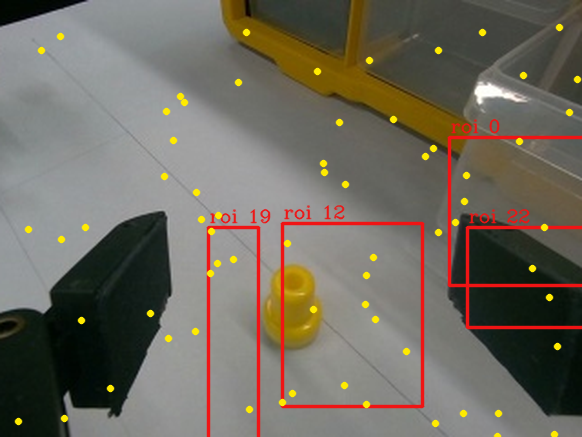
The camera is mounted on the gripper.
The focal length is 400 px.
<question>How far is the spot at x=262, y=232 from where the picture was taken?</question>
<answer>21.9 cm.</answer>
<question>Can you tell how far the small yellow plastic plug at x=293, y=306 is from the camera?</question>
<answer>15.4 cm.</answer>
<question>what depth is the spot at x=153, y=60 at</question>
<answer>33.8 cm.</answer>
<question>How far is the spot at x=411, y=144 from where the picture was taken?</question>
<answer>26.6 cm.</answer>
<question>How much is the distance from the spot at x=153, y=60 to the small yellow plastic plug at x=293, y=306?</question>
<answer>27.9 cm.</answer>
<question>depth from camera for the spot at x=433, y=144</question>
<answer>26.6 cm.</answer>
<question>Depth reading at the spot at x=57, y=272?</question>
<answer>20.1 cm.</answer>
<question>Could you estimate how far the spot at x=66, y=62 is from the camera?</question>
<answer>33.5 cm.</answer>
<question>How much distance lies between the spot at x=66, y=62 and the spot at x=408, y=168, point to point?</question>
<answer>30.1 cm.</answer>
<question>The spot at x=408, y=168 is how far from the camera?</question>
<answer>25.1 cm.</answer>
